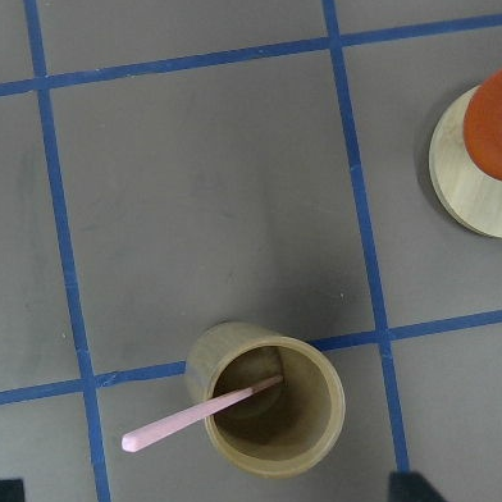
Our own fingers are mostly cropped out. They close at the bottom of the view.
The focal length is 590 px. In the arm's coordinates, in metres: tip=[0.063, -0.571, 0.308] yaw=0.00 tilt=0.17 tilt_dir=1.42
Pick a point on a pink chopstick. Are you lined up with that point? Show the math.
Pink chopstick: at (158, 430)
Going straight down, the gripper lands at: (177, 413)
Error right in the picture ≈ -0.010 m
Error up in the picture ≈ -0.004 m
Picture right, in the arm's axes = (cos(yaw), sin(yaw)) = (cos(0.00), sin(0.00)) = (1.000, 0.000)
Picture up, in the arm's axes = (-sin(yaw), cos(yaw)) = (0.000, 1.000)
Move = error right * picture right + error up * picture up = -0.010 * (1.000, 0.000) + (-0.004) * (0.000, 1.000) = (-0.010, -0.004) m
Target = tip + move = (0.063, -0.571) + (-0.010, -0.004) = (0.053, -0.575) m
Distance to move = sqrt((-0.010)^2 + (-0.004)^2) = 0.011 m
Lined up (within 0.02 m)? 0.011 < 0.02, so yes
